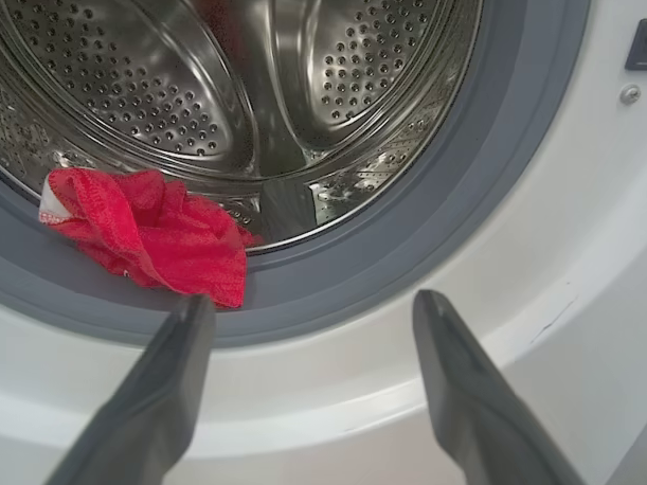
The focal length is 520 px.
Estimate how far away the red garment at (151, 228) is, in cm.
28.9
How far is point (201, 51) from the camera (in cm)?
53.2
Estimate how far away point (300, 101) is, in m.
0.565
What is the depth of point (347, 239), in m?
0.319
